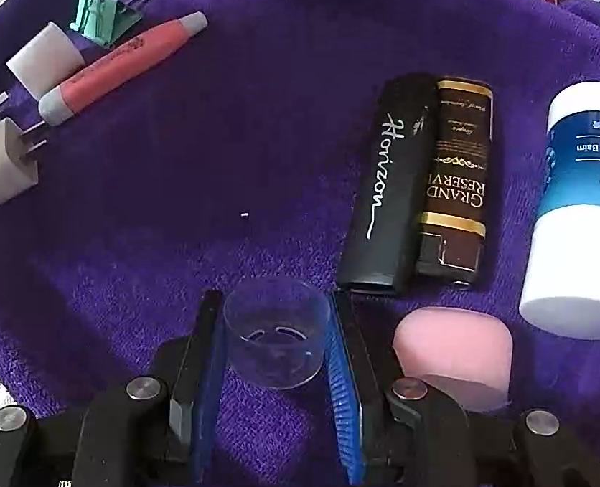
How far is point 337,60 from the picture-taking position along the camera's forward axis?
0.168 metres

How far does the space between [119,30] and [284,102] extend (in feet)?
0.336

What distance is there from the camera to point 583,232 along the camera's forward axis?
9.6 centimetres

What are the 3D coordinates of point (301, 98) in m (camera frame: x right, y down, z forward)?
(0.001, -0.055, 0.163)

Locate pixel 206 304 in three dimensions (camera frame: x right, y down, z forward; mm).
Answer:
(-23, 16, 109)

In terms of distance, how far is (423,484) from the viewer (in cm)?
5.7

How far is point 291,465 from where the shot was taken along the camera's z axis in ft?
0.378

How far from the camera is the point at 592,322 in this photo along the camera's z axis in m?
0.098

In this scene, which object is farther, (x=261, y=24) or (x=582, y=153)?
(x=261, y=24)

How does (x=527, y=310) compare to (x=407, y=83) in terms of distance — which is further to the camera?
(x=407, y=83)

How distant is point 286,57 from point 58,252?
122mm

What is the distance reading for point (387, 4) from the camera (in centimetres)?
16.2

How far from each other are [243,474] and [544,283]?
97 millimetres

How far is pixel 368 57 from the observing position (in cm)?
16.6

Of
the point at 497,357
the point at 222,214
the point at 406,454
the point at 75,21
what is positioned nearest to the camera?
the point at 406,454

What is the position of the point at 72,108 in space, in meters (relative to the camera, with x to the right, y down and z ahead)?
(-0.102, -0.059, 0.172)

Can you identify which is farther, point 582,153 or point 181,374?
point 582,153

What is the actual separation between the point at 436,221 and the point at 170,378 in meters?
0.085

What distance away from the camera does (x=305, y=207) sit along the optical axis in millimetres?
145

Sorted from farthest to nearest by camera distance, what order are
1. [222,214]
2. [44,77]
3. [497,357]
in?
[44,77], [222,214], [497,357]

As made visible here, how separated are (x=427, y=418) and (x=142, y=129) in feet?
0.497

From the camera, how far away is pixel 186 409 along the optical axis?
0.074m

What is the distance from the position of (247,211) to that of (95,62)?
0.107m
